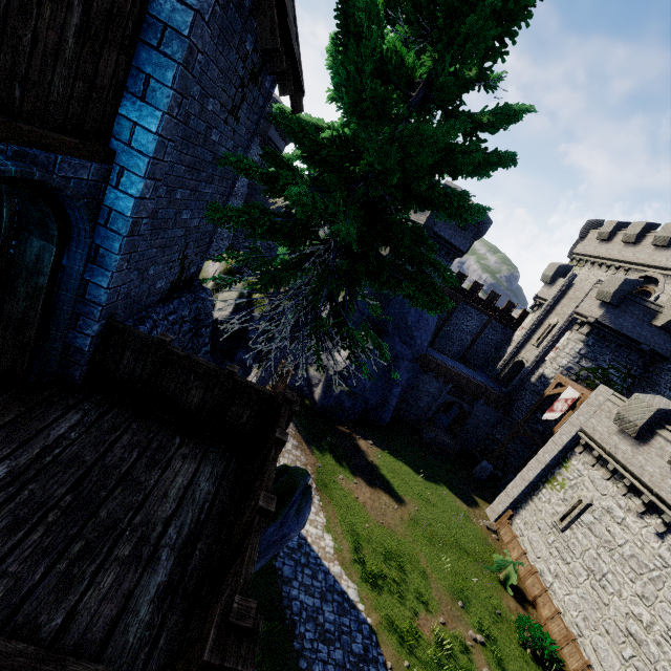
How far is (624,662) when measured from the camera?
44.2ft

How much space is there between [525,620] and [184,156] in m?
22.3

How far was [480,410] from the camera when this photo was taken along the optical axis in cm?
2789

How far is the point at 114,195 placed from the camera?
3.85 metres

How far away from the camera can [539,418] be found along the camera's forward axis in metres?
26.0

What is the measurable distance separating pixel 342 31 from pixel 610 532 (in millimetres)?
21878

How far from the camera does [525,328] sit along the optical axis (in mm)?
30797

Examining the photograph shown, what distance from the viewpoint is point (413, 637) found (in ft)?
40.1

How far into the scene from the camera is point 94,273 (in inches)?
163

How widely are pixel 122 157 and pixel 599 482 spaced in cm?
2307

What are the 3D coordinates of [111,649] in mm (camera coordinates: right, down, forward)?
(-1801, 2526, 2699)

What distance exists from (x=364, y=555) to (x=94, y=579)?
14.3 meters

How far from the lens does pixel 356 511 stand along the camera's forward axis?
16.8 metres

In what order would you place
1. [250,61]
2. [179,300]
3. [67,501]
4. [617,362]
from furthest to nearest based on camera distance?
[617,362] → [179,300] → [250,61] → [67,501]

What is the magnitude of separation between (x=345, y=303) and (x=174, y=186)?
142 inches

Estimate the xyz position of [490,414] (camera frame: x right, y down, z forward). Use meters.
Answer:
(12.93, 6.62, 28.05)

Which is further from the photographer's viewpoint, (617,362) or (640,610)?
(617,362)

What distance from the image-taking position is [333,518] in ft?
51.4

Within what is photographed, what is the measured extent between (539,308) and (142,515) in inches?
1338

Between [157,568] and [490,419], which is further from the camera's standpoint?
[490,419]

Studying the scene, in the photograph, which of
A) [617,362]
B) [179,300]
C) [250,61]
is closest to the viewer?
[250,61]

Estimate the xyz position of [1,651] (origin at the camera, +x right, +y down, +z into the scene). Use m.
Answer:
(-2.35, 2.23, 2.36)

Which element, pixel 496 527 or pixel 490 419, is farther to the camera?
pixel 490 419
